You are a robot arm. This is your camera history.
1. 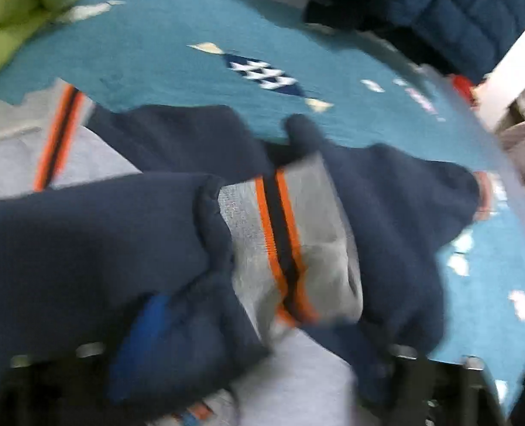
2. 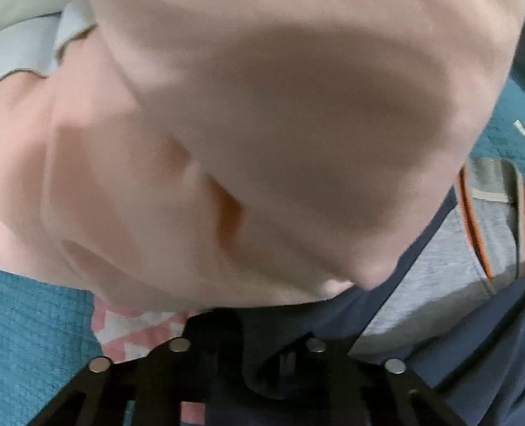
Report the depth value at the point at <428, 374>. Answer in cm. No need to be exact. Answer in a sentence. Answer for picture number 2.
In camera coordinates, the point at <428, 374> has a depth of 11 cm.
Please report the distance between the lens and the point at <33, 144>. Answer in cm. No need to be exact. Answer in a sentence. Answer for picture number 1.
The range from the camera to the point at <33, 144> is 12 cm.
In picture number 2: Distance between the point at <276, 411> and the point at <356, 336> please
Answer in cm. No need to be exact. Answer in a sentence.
The straight-line distance between the point at <276, 411> and the point at <356, 336> is 6 cm.
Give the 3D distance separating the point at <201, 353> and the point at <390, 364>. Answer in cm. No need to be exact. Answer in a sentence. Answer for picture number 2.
The straight-line distance between the point at <201, 353> and the point at <390, 364> is 7 cm.
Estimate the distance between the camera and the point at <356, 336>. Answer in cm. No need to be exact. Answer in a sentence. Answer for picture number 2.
The distance between the lens and the point at <356, 336> is 12 cm.
